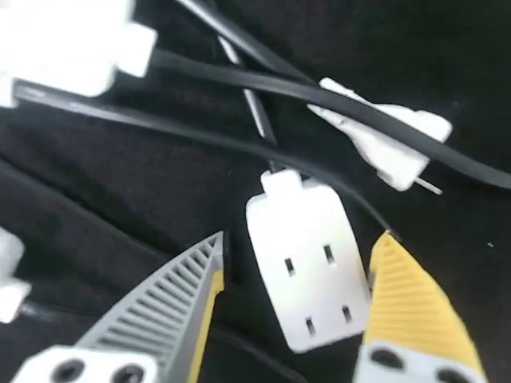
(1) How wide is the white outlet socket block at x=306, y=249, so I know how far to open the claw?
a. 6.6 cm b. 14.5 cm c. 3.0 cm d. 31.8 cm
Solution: c. 3.0 cm
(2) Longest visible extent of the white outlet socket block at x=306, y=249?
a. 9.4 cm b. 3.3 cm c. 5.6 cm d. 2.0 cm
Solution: c. 5.6 cm
